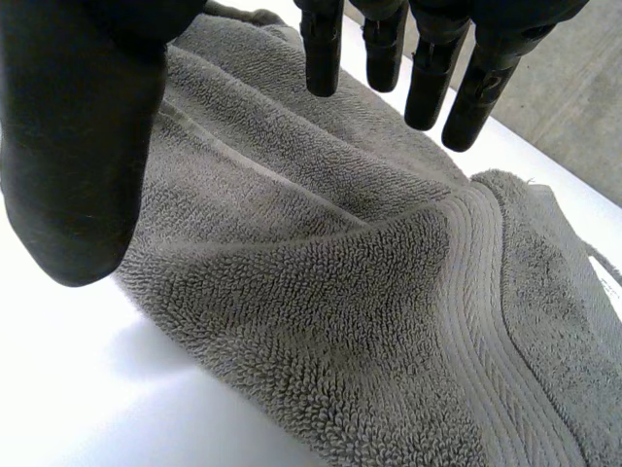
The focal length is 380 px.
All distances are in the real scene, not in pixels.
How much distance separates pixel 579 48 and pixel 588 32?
20 millimetres

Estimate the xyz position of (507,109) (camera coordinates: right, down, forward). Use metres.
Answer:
(0.328, -0.198, 0.624)

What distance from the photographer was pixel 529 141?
1.989ft

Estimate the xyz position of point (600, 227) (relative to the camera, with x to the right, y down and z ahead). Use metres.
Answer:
(0.355, -0.004, 0.460)

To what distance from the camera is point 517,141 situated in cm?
59.1

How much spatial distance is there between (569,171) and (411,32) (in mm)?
384

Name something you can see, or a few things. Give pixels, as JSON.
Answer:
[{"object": "flat woven band", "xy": [486, 282]}]

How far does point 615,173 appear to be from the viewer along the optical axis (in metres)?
0.531

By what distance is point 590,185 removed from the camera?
1.816 feet

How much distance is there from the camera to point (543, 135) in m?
0.591

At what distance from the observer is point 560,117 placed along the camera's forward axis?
57.0 cm

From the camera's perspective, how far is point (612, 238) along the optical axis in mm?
449

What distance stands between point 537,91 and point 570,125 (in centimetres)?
7.3

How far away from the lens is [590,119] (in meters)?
0.542
